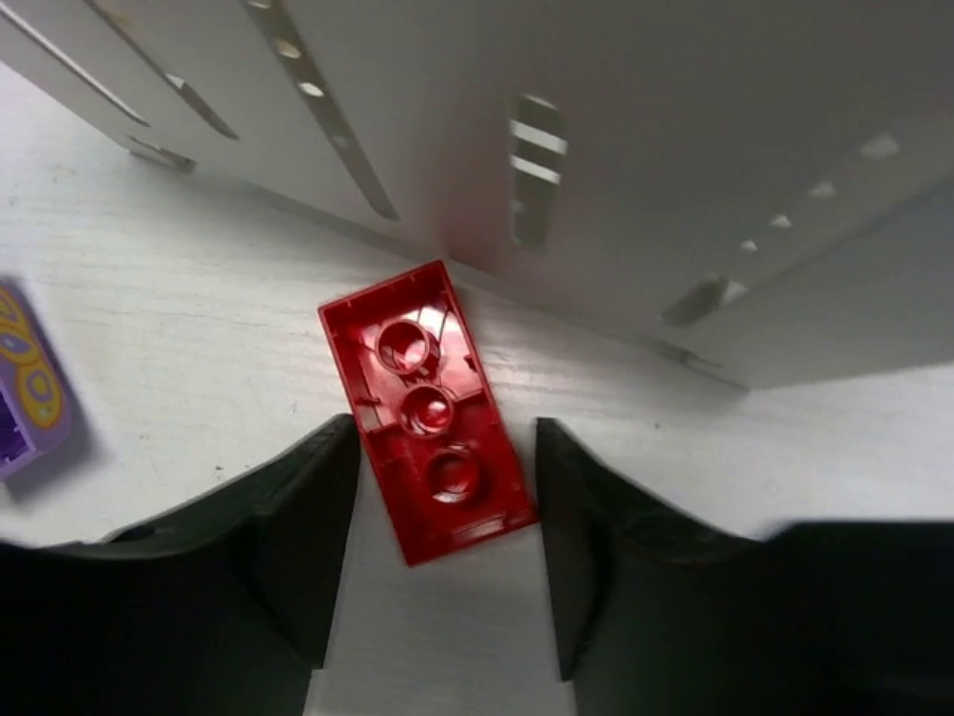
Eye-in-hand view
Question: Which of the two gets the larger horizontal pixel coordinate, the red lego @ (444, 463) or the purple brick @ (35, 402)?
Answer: the red lego

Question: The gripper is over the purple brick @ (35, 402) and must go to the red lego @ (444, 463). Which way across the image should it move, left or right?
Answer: right

